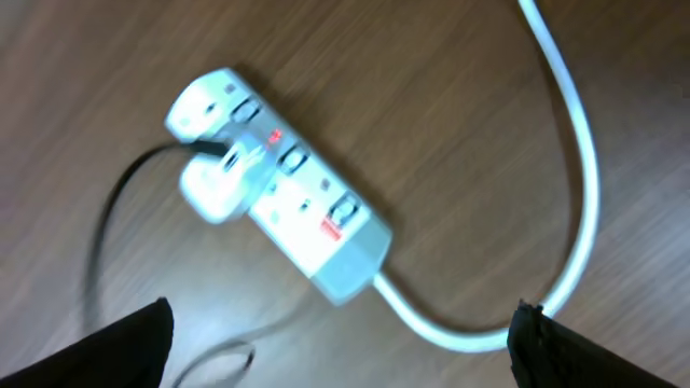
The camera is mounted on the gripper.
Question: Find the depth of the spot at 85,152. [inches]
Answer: 13.4 inches

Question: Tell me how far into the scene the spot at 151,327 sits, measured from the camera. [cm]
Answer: 8.4 centimetres

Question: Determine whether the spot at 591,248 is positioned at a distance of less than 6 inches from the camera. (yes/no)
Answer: no

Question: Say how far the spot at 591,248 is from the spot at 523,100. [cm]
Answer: 11.4 centimetres

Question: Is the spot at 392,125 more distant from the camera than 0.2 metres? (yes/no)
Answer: yes

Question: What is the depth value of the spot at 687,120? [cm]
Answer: 22.9 centimetres

